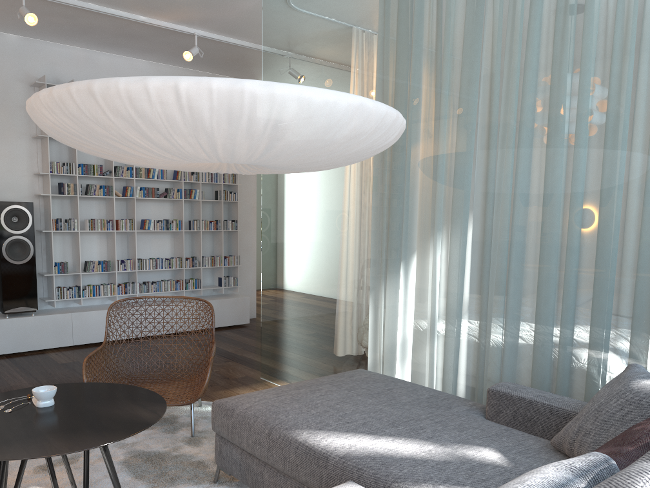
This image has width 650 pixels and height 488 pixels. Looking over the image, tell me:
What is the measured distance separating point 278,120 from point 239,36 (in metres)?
3.66

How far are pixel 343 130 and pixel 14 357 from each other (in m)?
4.21

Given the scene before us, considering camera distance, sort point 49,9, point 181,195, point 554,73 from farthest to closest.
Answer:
point 181,195 → point 49,9 → point 554,73

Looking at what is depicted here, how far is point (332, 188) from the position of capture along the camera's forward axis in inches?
144

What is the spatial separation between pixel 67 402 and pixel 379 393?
1352mm

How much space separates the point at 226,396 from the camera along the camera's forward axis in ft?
12.8

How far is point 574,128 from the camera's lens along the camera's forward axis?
246 centimetres

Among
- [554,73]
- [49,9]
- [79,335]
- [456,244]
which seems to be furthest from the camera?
[79,335]

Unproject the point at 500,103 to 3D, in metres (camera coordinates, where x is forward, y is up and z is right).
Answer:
(2.73, 0.66, 0.82)

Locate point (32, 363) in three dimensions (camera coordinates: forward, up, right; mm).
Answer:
(4669, -990, -2422)

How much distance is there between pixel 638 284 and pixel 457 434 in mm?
937

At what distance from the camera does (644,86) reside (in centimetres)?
225

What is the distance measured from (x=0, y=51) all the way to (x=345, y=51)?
3389mm

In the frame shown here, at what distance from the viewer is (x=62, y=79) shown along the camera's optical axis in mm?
5453

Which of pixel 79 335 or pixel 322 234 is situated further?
pixel 79 335

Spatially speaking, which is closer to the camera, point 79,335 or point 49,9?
point 49,9

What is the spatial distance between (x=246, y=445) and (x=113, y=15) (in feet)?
11.9

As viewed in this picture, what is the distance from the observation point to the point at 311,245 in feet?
12.6

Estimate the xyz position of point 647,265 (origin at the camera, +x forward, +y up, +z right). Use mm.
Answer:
(2230, -85, 1262)

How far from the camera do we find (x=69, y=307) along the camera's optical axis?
553cm

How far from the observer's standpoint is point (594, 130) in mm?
2392

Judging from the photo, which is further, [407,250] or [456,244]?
[407,250]

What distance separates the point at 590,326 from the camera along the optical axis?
2399 mm
